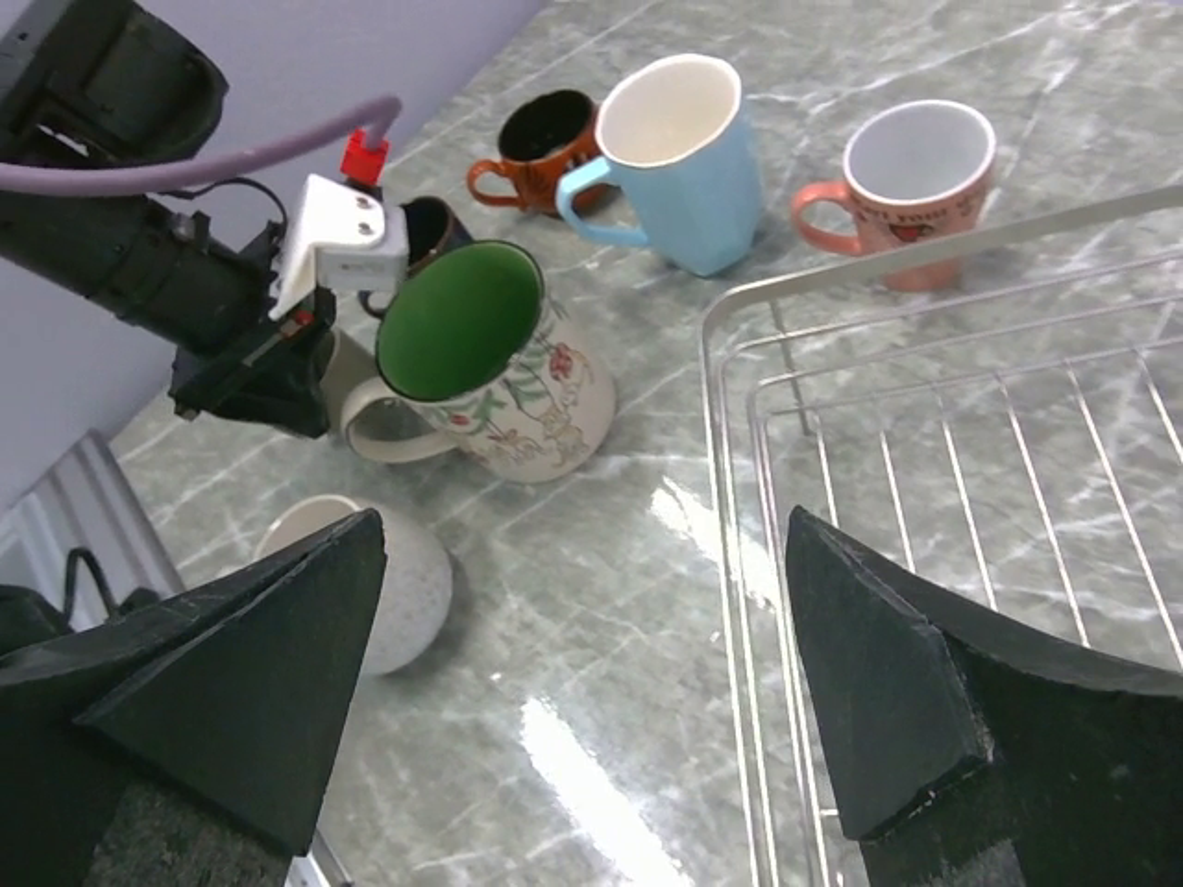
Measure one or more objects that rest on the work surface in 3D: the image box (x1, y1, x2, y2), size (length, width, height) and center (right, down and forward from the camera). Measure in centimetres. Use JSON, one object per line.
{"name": "light blue mug", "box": [556, 54, 762, 277], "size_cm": [11.1, 8.1, 11.2], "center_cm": [4.6, -15.3, 44.2]}

